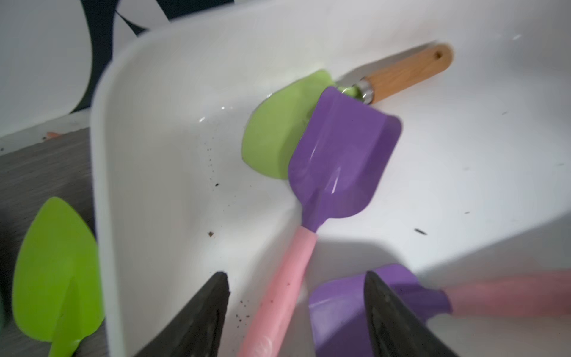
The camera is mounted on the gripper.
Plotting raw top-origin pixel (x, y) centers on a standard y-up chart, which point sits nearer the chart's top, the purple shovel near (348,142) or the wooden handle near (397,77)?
The purple shovel
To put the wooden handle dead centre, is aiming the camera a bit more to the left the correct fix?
No
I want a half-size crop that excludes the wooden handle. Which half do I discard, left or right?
Right
